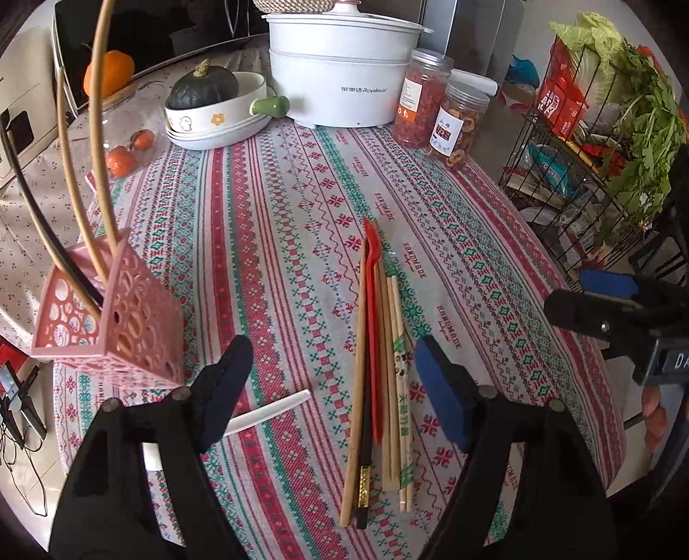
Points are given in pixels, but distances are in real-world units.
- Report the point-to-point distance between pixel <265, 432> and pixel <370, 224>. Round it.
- 19 cm
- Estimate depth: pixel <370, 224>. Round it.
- 24 cm
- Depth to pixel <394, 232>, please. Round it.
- 26 cm
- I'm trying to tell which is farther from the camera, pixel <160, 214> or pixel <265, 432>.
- pixel <160, 214>
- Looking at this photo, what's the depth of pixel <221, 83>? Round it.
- 26 cm
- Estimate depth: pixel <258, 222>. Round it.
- 25 cm
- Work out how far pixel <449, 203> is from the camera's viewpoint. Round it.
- 29 cm
